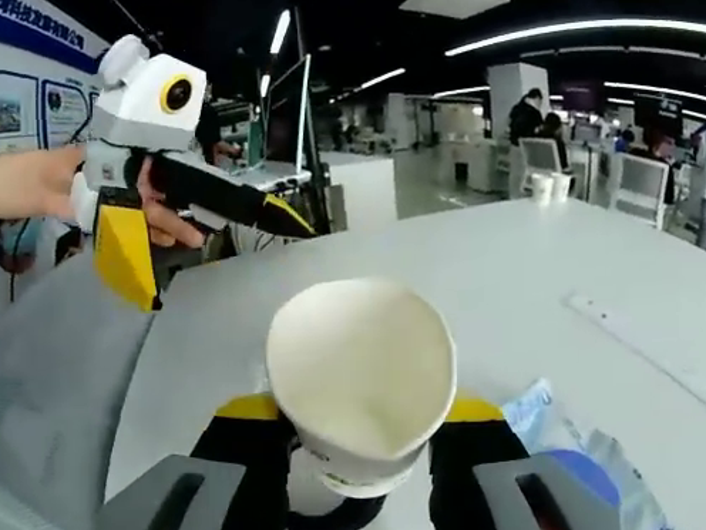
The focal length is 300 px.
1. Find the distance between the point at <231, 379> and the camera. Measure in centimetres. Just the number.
28.9
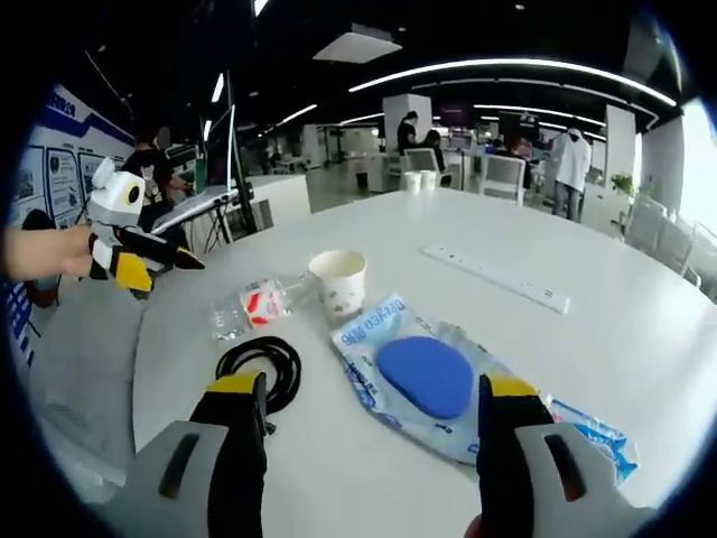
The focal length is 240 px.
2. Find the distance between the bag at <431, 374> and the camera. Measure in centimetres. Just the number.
20.9
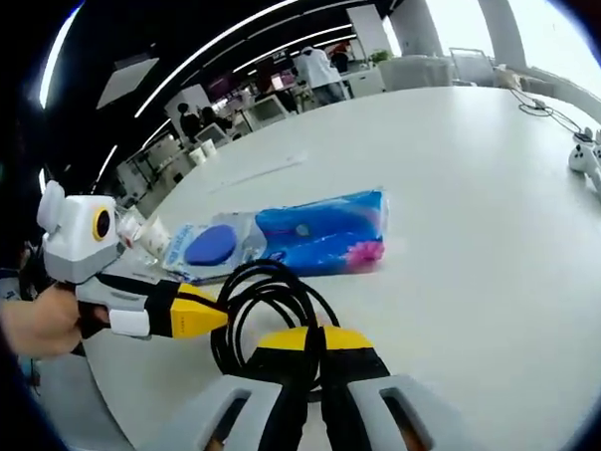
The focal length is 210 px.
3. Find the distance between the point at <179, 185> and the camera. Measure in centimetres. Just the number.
84.7
